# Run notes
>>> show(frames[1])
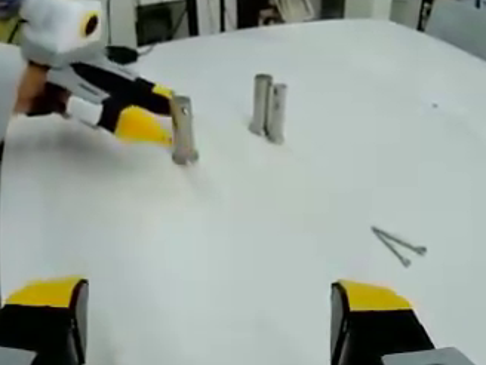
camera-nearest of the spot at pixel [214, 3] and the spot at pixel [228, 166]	The spot at pixel [228, 166].
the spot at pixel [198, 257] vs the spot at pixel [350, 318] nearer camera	The spot at pixel [350, 318].
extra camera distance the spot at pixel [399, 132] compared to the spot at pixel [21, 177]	9.2 cm.
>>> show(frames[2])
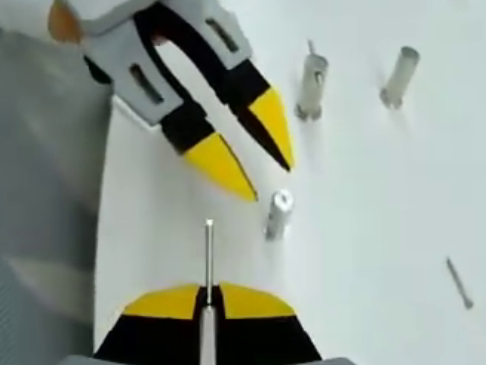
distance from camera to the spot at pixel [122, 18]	14.1 cm.
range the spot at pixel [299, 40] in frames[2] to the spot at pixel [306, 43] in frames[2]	0.8 cm.
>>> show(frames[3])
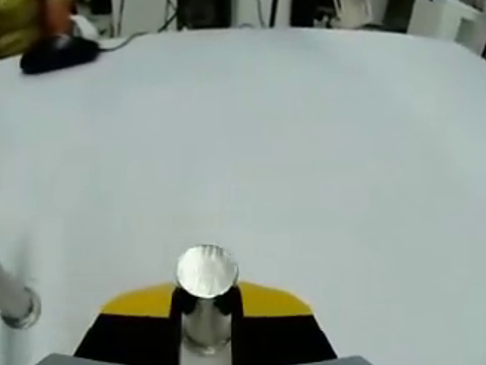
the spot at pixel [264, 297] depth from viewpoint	10.1 cm.
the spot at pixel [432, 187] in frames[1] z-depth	28.4 cm.
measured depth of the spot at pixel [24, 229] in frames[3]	16.8 cm.
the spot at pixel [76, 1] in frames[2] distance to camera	11.0 cm.
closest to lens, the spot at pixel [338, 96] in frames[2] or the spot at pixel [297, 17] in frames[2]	The spot at pixel [338, 96] in frames[2].
